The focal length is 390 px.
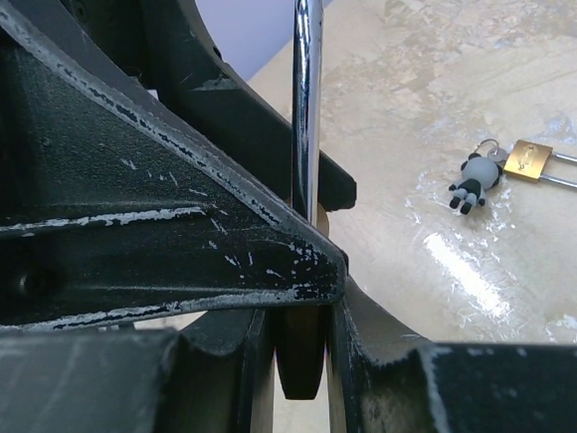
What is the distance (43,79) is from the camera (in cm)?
7.6

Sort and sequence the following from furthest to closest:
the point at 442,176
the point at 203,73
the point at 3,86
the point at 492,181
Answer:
the point at 442,176 > the point at 492,181 > the point at 203,73 > the point at 3,86

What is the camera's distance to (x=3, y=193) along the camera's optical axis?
0.083 metres

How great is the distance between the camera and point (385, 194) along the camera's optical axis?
1.191 ft

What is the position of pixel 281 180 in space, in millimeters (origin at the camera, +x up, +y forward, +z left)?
(14, 155, 3)

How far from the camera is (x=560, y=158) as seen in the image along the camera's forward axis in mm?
293

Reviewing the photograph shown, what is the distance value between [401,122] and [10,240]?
1.182ft

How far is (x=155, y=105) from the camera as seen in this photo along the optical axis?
8.4cm

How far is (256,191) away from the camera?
0.084 m

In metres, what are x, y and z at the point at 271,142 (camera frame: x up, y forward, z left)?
(0.028, 0.151, 0.007)

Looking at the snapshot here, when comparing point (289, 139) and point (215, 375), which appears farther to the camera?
point (289, 139)

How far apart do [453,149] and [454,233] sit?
0.264 ft

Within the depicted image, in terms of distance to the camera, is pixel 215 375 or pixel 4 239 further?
pixel 4 239

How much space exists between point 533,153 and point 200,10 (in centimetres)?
41.2

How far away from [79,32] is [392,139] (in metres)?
0.337

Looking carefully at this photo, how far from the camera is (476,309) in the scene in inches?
11.16

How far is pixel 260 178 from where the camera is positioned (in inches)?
6.09
